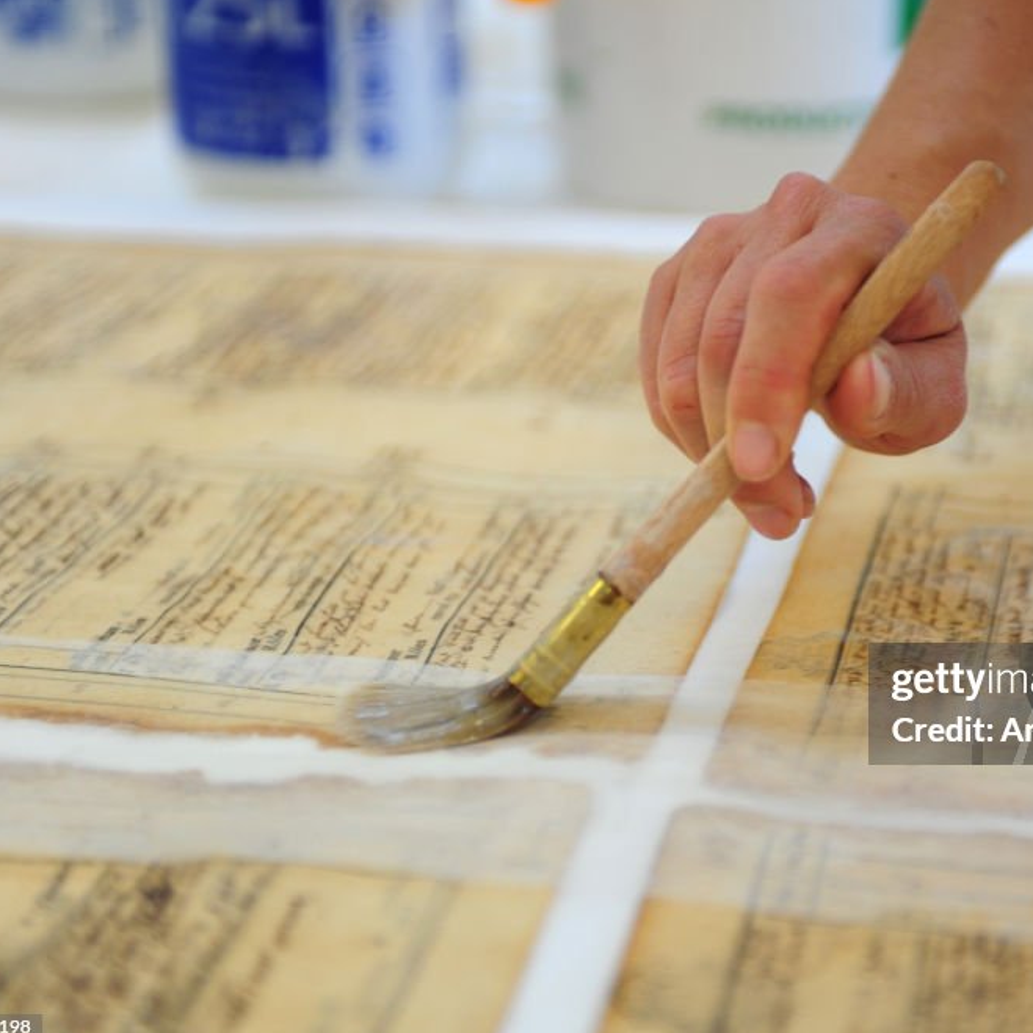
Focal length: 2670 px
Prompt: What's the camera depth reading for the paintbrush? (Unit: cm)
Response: From the viewpoint of this photo, the paintbrush is 66.4 centimetres away.

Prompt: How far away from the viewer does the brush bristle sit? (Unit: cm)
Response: The camera sees the brush bristle at a depth of 67.2 centimetres.

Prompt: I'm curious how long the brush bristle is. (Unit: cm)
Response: Lengthwise, the brush bristle comes in at around 5.1 centimetres.

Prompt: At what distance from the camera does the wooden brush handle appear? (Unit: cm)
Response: In this image, the depth of the wooden brush handle is roughly 66.2 centimetres.

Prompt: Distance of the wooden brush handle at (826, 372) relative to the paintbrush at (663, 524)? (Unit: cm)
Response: Going straight from the paintbrush at (663, 524) to the wooden brush handle at (826, 372) covers 5.5 centimetres.

